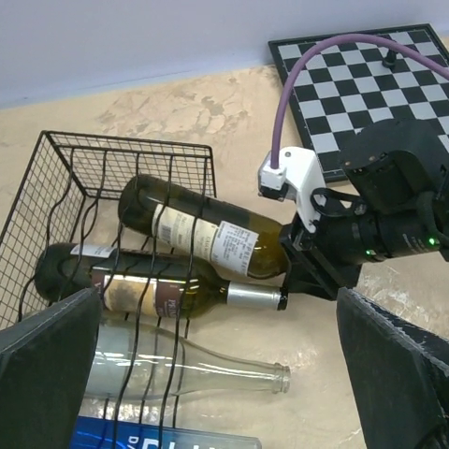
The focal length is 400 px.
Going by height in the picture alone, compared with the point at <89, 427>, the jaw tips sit higher.
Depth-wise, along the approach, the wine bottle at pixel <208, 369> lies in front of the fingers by 96 mm.
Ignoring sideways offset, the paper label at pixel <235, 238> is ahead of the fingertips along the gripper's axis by 208 mm.
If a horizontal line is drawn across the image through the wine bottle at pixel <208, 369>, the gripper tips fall above it.
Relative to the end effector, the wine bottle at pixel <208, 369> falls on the left.
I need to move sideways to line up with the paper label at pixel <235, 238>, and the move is 3 mm to the right.
